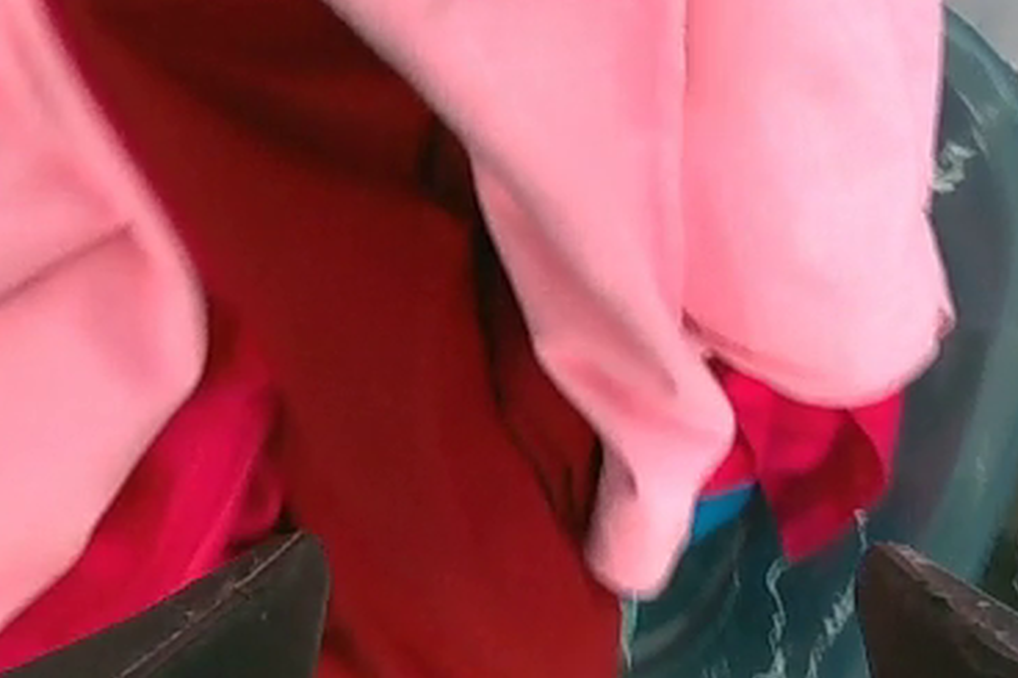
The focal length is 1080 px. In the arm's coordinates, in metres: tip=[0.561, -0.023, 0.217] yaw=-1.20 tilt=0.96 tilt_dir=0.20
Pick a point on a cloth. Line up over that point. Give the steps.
Cloth: at (438, 463)
Where the gripper would land: (503, 550)
Offset right in the picture: about -0.015 m
Offset up in the picture: about 0.017 m
Picture right, in the arm's axes = (cos(yaw), sin(yaw)) = (cos(-1.20), sin(-1.20)) = (0.362, -0.932)
Picture up, in the arm's axes = (-sin(yaw), cos(yaw)) = (0.932, 0.362)
Move = offset right * picture right + offset up * picture up = -0.015 * (0.362, -0.932) + 0.017 * (0.932, 0.362) = (0.010, 0.020) m
New position = tip + move = (0.561, -0.023) + (0.010, 0.020) = (0.571, -0.003) m
Distance to move = sqrt(0.010^2 + 0.020^2) = 0.022 m
Already lined up (within 0.02 m)? 0.022 >= 0.02, so no
